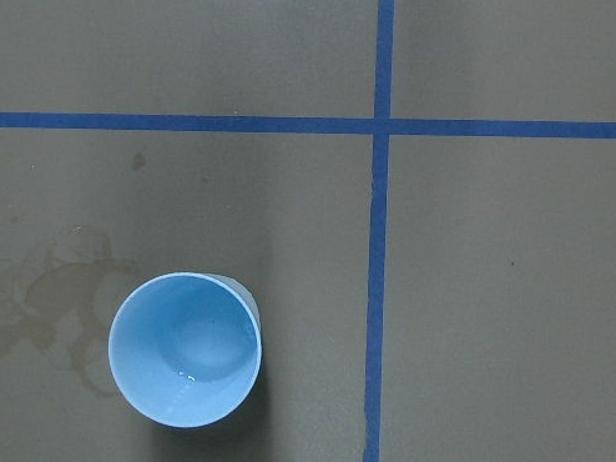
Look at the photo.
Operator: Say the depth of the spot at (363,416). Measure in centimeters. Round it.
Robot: 37
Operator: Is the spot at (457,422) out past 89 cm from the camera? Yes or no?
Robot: No
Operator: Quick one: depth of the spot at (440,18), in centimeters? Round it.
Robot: 36
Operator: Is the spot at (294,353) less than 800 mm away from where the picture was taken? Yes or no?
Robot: Yes
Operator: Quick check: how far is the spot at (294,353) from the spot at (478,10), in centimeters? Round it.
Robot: 24
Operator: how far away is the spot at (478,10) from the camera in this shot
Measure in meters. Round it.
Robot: 0.36
